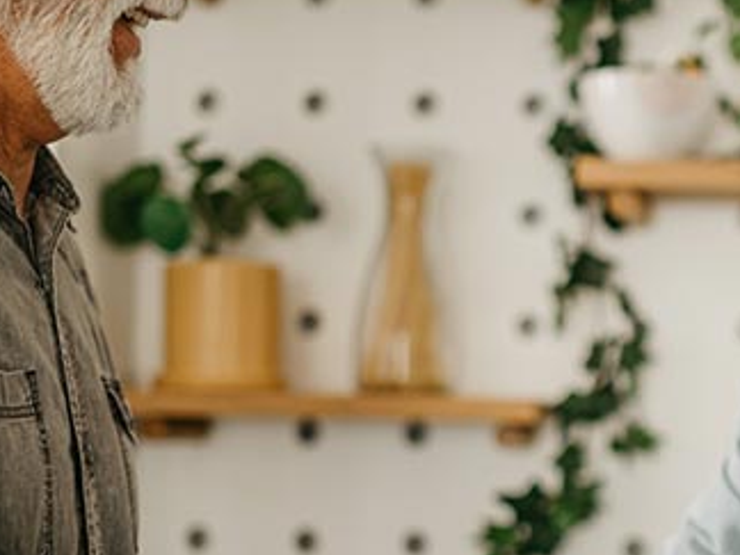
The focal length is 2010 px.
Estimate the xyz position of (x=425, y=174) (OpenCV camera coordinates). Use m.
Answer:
(0.08, -0.15, 3.01)

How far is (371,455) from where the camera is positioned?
3.12 meters

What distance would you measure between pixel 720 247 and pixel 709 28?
0.33 metres

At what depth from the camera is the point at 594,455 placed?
306cm

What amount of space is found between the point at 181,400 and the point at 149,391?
6 cm

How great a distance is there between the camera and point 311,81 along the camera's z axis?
3.15m

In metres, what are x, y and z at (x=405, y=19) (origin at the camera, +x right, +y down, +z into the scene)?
(0.06, -0.40, 3.13)

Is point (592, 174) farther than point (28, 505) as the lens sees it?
Yes

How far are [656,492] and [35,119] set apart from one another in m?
1.69

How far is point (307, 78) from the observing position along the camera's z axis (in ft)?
10.3

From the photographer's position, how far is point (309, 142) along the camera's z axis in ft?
10.3

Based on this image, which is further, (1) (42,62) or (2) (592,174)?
(2) (592,174)

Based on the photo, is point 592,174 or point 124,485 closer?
point 124,485

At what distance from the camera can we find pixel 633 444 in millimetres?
3014

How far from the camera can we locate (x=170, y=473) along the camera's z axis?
3.17 m

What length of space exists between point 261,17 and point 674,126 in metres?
0.71

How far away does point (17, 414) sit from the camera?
1413 millimetres

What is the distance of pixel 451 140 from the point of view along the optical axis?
3113mm

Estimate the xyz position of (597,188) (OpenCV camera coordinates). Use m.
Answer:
(0.32, -0.13, 2.86)

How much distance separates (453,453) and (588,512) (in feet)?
0.78

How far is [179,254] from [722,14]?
0.91 meters
